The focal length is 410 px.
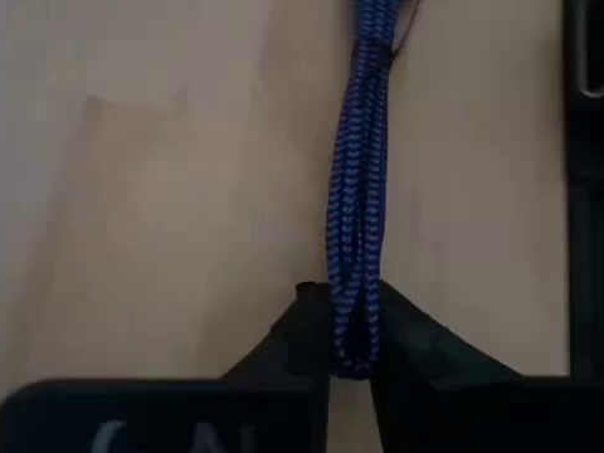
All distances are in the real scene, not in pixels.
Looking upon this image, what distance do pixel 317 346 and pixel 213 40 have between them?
0.310 feet

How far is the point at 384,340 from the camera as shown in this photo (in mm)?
77

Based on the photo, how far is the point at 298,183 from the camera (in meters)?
0.113

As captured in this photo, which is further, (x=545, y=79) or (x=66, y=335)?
(x=545, y=79)

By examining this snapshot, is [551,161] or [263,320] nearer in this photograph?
[263,320]

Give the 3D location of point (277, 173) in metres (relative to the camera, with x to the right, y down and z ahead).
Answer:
(-0.007, -0.015, 0.113)

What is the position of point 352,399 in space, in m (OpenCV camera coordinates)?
(0.013, 0.044, 0.104)

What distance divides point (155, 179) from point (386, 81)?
6.6 centimetres

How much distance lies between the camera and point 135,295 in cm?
10.2

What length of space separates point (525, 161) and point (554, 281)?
0.123 feet

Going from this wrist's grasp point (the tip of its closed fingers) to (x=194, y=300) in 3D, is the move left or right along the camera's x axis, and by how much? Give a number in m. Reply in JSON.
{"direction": "left", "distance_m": 0.040}

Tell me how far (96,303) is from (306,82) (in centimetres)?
8.3

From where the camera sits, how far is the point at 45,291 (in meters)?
0.100

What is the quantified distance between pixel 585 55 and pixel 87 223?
0.536 ft

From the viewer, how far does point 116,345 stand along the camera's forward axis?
9.9 cm

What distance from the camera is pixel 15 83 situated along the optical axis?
11.0cm

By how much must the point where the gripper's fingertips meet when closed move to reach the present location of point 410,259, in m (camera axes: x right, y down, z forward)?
(0.017, -0.011, 0.003)

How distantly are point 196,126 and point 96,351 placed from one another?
63 mm

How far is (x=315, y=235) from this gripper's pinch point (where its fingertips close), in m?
0.020

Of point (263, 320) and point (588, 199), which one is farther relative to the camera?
point (588, 199)

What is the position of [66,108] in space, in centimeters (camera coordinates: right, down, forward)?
(-6.3, -3.2, 11.0)

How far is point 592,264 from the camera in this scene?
122 mm

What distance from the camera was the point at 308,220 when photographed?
4.38 inches

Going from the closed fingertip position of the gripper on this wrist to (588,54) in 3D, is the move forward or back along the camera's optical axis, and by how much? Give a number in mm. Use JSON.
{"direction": "forward", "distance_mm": 25}

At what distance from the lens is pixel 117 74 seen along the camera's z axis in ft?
0.374
